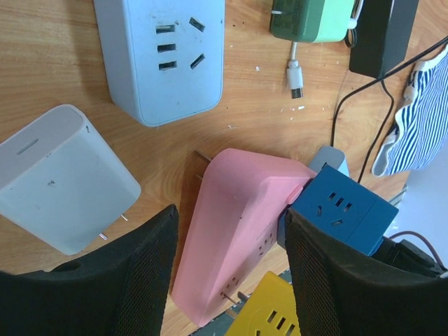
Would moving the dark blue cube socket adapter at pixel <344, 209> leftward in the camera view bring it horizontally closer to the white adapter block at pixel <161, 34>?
yes
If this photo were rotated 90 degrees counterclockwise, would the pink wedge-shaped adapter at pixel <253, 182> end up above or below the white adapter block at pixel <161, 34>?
above
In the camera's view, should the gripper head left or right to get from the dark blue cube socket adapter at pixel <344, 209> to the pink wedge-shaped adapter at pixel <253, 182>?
left
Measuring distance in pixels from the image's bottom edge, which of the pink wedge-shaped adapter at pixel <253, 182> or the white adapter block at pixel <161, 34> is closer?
the pink wedge-shaped adapter
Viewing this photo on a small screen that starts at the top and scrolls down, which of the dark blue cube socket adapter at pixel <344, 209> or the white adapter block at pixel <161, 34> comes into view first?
the white adapter block
